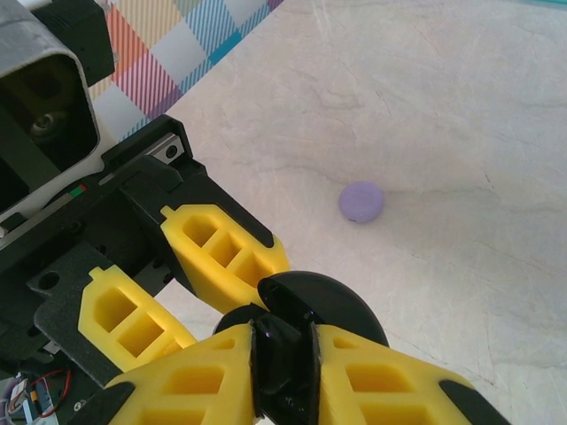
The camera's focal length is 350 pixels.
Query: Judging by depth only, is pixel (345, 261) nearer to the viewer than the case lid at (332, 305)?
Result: nope
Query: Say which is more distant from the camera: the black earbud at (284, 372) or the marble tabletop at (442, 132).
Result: the marble tabletop
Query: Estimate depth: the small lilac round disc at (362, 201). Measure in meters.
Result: approx. 0.388 m
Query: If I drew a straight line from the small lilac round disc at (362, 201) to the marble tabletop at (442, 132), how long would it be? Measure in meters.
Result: approx. 0.135 m
